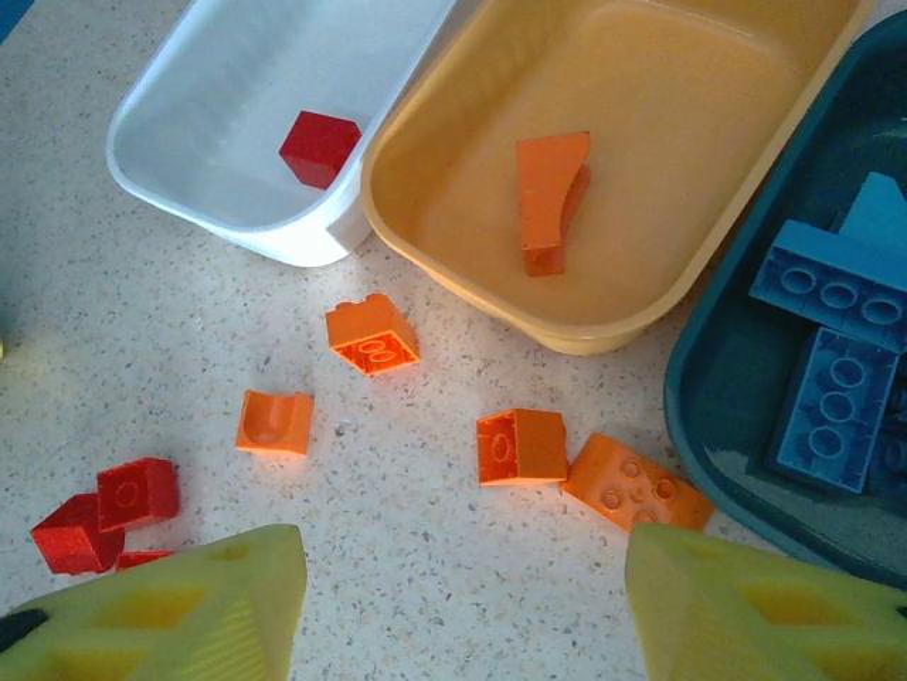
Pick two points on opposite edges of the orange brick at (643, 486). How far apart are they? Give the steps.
Real span ≈ 3.1 cm
Edges: (620, 525), (657, 464)
Apparent span = √((657 − 620)² + (525 − 464)²) = 71 px
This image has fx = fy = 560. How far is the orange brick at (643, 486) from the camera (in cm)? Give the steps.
Depth = focal length × real span ÷ apparent span = 560 × 3.1 ÷ 71 = 24.5 cm
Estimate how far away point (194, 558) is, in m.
0.076
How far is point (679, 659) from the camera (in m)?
0.073
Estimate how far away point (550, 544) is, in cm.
25.9
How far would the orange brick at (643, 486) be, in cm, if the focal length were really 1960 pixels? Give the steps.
Depth = focal length × real span ÷ apparent span = 1960 × 3.1 ÷ 71 = 85.6 cm
